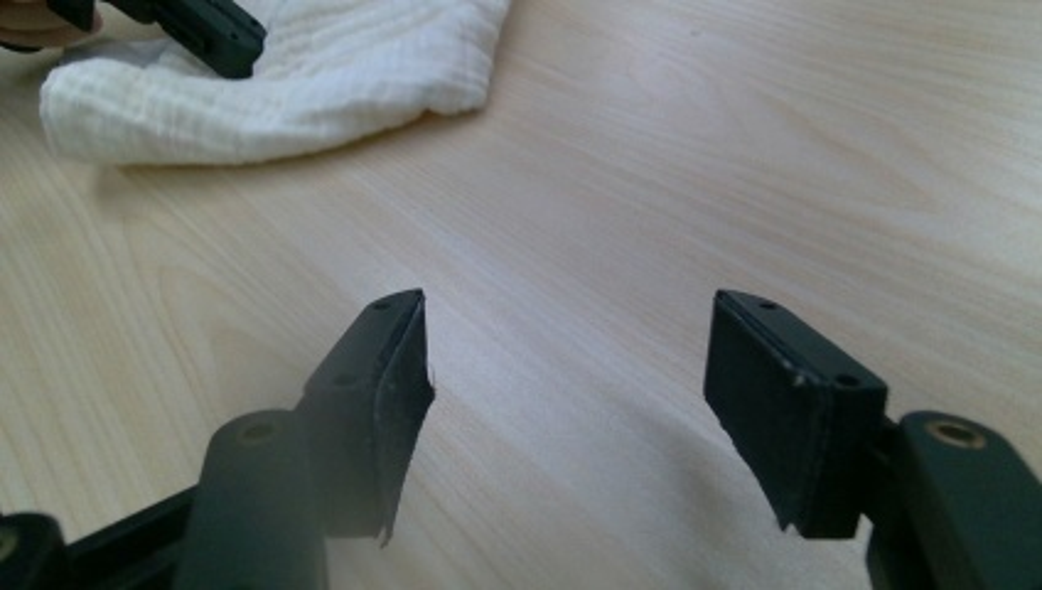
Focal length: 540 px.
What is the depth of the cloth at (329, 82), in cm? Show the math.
Real size ≈ 17.3 cm
Edges: (43, 82), (487, 82)
Size in the image = 487 − 43 = 444 px
Distance = focal length × real size ÷ size in the image = 540 × 17.3 ÷ 444 = 21.0 cm
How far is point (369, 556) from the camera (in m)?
0.125
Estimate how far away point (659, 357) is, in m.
0.141
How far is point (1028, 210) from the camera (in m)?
0.149
